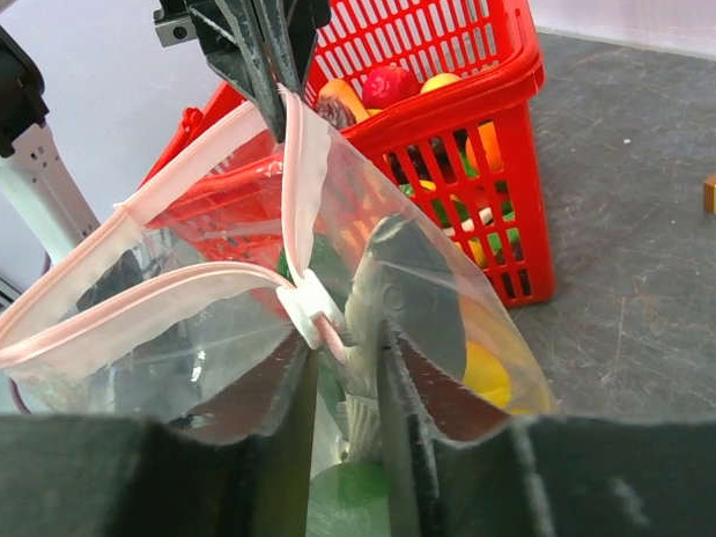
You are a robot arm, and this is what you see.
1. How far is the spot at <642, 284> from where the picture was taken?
Depth: 42 centimetres.
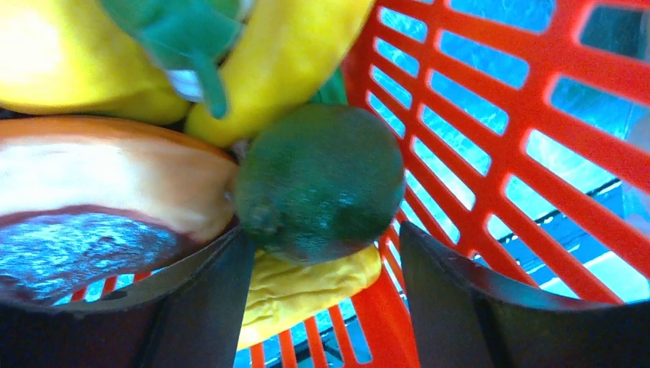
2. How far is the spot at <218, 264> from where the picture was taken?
Depth: 10 centimetres.
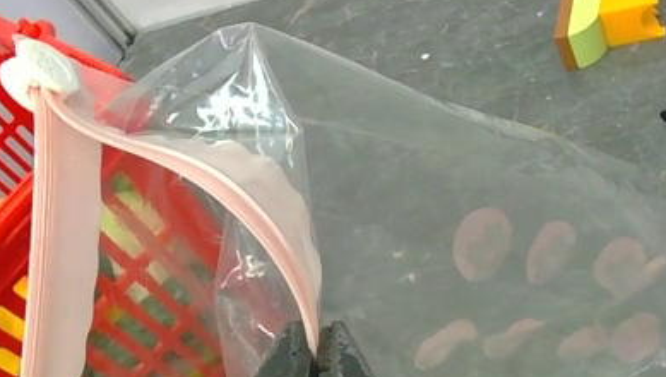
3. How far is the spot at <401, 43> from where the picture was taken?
Depth: 67 centimetres.
